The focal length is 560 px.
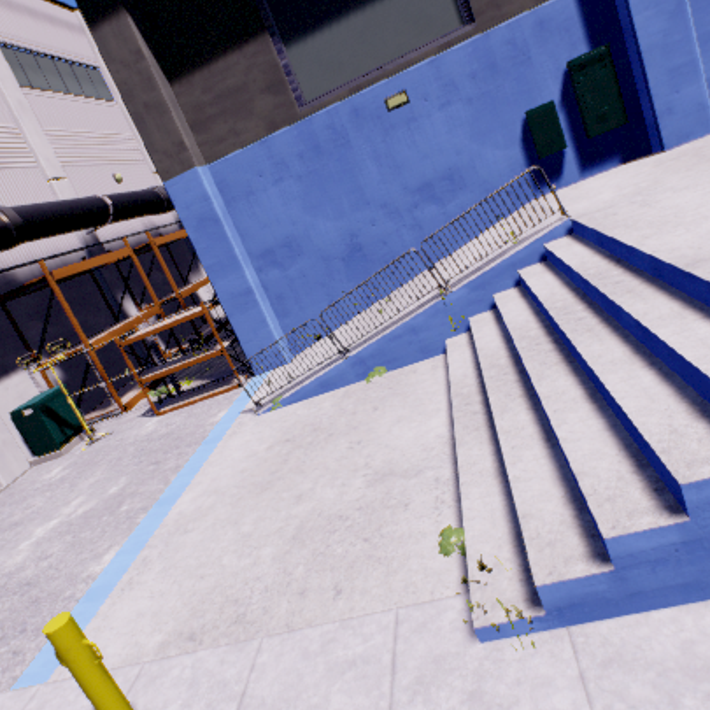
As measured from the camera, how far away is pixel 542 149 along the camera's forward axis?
1185 centimetres

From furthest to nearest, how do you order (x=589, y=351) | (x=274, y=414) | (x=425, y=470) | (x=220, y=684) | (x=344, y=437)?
1. (x=274, y=414)
2. (x=344, y=437)
3. (x=425, y=470)
4. (x=589, y=351)
5. (x=220, y=684)

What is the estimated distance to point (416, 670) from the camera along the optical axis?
13.0 feet

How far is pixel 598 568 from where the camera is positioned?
370 cm

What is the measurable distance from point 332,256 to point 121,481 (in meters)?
6.73

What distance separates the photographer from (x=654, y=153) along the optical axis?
1167cm

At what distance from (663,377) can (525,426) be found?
1.46m

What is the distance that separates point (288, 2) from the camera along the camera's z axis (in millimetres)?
11734

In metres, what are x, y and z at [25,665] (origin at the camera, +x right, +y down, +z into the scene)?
(-3.69, 3.47, 6.15)

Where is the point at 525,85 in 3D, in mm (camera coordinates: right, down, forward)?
(3476, -5548, 11644)

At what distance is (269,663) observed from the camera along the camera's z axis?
4562mm

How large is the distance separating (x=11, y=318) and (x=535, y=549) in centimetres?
1622

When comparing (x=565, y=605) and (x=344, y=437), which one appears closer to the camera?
(x=565, y=605)

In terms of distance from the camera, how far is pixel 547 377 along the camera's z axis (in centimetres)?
596

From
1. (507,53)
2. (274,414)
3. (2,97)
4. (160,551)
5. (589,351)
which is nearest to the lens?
(589,351)

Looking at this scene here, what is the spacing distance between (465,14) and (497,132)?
7.76 feet

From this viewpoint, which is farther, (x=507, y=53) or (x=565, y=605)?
(x=507, y=53)

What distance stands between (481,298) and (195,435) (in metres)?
6.35

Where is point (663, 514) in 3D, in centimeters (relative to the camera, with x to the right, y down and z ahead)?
(192, 100, 359)

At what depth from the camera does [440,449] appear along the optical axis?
6.94 metres

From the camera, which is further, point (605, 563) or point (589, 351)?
point (589, 351)

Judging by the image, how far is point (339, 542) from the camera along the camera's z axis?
5944 mm

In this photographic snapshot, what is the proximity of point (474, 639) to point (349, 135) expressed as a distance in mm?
10825
